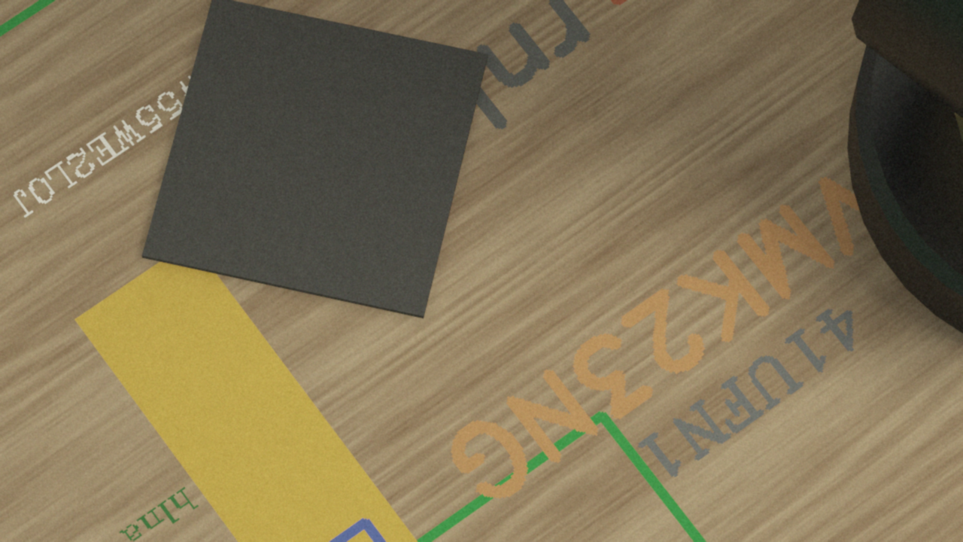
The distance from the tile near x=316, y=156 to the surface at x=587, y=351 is 10.1 cm.
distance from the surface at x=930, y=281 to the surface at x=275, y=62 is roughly 20.9 cm
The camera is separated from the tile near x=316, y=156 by 115.6 cm.
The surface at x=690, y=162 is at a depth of 115.7 cm.
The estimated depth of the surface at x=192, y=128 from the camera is 115.9 cm.
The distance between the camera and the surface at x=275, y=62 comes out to 116.6 cm.
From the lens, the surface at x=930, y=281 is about 111.9 cm away.
